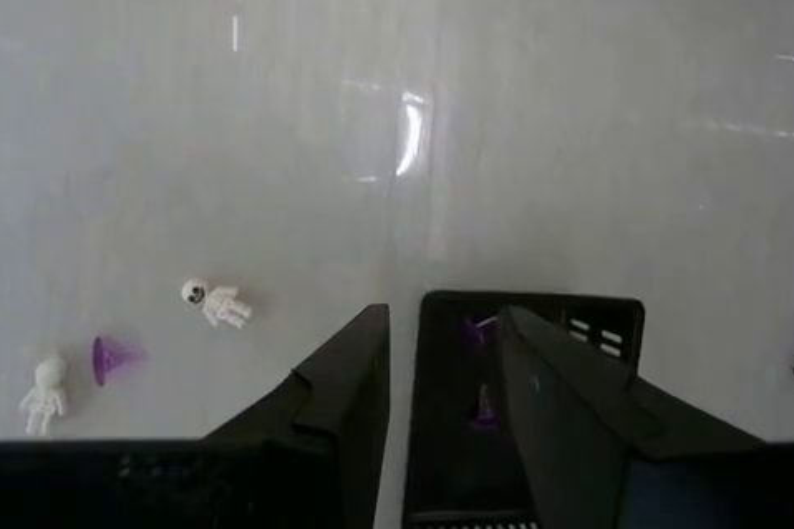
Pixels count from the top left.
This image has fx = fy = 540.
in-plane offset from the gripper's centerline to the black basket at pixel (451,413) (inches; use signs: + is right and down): +1, +6
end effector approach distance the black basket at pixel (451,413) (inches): 6
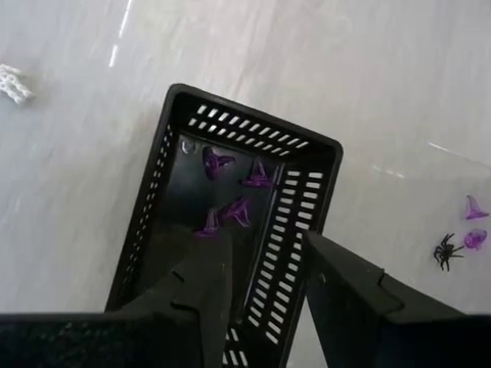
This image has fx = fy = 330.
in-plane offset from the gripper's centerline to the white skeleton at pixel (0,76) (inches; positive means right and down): -6, -2
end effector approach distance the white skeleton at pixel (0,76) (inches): 4
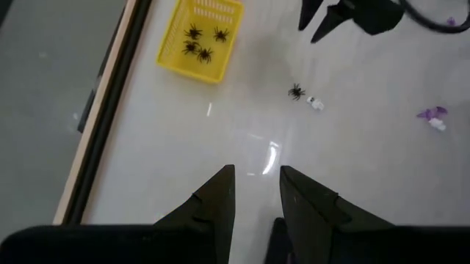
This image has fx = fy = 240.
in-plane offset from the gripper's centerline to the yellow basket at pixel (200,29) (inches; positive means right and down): -3, -3
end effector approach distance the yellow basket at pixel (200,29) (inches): 15
